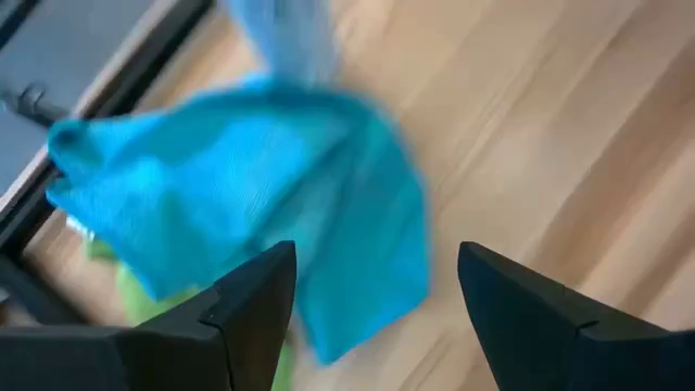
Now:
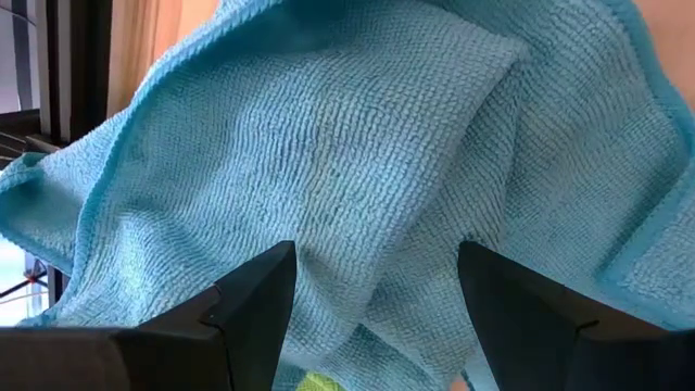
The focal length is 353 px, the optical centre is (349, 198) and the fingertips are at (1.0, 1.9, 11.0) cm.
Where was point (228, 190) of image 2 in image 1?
[210, 160]
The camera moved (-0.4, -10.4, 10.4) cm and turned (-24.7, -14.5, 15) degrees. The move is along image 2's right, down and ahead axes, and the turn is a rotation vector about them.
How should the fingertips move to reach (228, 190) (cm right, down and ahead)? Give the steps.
Match in image 1: (210, 160)
Lens distortion: small
Without the rotation = (210, 160) rotated by (24.7, 14.5, -15) degrees = (269, 28)
Parallax in y = 28 - 190 = -162 px
Pixels from centre = 28 - 198 = -170 px
Depth = (focal length * move down - pixels from centre * move ahead) / parallax = (353 * (-10.4) - (-170) * 10.4) / (-162) = (-3671.2 - (-1768)) / (-162) = -1903.2 / (-162) = 11.7 cm
Right of the camera = (x - centre x) * depth / focal length = (228 - 349) * 11.7 / 353 = -4.0 cm
Down from the camera = (y - centre y) * depth / focal length = (190 - 198) * 11.7 / 353 = -0.3 cm
Offset = (right, down, depth) - fingertips = (-4.0, -0.3, 11.7) - (1.0, 1.9, 11.0) = (-5.0, -2.2, 0.7) cm
Between the fingers? no
